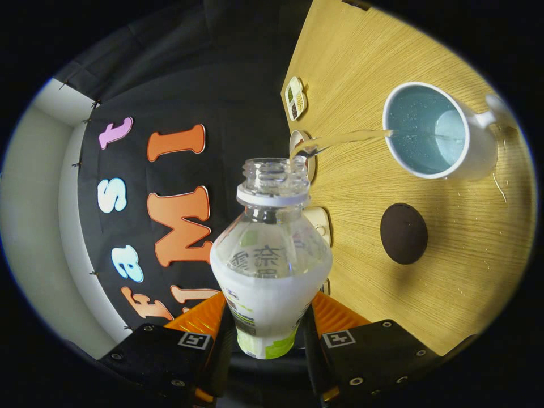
depth from camera for the dark round coaster at pixel (403, 233)
[centimetres] No need to be exact. Spell it out.
twenty-six centimetres
Please determine how far apart the surface at (337, 225) and the dark round coaster at pixel (403, 233) are. [centimetres] No need to be exact. Spell it out.
twenty-three centimetres
quick check: the surface at (119, 210) or the surface at (402, 187) closer to cam?
the surface at (402, 187)
what's the gap in depth from the surface at (280, 242) to the surface at (291, 105)
[centimetres] No need to be exact. Spell it out.
fifty-eight centimetres
Estimate how far from the lens the surface at (177, 249) is. [centimetres] No need to be exact. Spell it out.
seventy-one centimetres
How long would a straight line from the surface at (138, 284) to the surface at (280, 242) be (centimetres)? No need to be exact. Spell it out.
one hundred four centimetres
Would the surface at (138, 284) be farther from the viewpoint than the surface at (337, 225)?
yes
